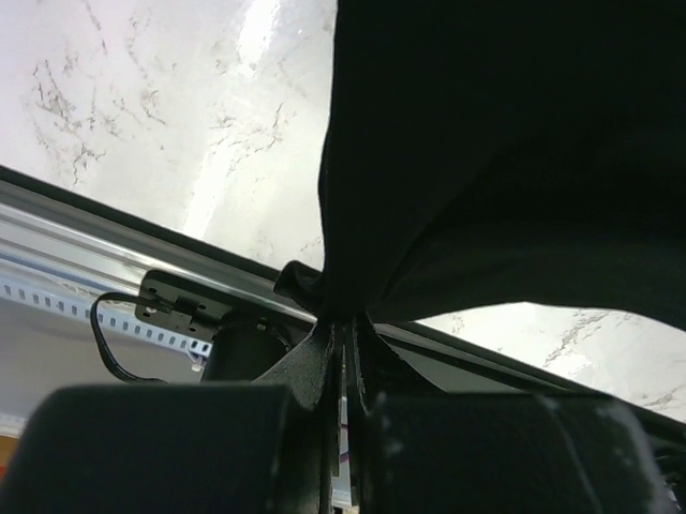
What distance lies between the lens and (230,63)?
20.5cm

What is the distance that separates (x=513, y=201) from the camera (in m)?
0.23

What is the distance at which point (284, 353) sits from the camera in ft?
1.15

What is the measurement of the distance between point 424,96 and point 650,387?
38.6 cm

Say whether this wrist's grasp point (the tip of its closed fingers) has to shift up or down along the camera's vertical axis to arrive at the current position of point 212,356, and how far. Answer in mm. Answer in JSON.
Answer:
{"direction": "down", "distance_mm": 59}

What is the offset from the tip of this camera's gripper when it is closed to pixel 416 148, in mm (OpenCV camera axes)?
(35, -74, 61)

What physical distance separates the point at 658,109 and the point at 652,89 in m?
0.01

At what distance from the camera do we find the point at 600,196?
232 millimetres

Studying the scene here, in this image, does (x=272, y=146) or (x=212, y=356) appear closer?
(x=272, y=146)

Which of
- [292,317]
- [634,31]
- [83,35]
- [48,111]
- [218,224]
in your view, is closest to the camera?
[634,31]

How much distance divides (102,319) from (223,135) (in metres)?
0.25

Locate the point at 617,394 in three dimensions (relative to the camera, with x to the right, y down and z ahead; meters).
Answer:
(0.272, 0.138, 0.420)

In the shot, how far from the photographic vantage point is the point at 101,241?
309 mm

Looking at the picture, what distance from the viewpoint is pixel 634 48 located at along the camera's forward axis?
0.600 feet

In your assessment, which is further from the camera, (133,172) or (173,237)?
(173,237)

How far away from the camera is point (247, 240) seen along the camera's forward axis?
0.30m

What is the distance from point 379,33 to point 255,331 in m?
0.24

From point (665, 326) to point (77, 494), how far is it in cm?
40.7

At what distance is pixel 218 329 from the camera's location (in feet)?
1.16

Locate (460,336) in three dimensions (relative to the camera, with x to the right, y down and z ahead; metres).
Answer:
(0.097, 0.068, 0.366)

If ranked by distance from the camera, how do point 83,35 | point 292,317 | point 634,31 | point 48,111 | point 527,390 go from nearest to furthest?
point 634,31 → point 83,35 → point 48,111 → point 292,317 → point 527,390

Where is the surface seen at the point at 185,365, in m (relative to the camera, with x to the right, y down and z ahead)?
(-0.170, 0.111, 0.435)

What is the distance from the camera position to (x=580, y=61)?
0.618ft

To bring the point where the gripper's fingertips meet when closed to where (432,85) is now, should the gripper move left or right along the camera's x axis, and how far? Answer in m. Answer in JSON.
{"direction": "right", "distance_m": 0.040}

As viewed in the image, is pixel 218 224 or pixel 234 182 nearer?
pixel 234 182

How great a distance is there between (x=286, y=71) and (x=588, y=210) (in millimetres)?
180

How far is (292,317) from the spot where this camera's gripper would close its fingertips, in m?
0.22
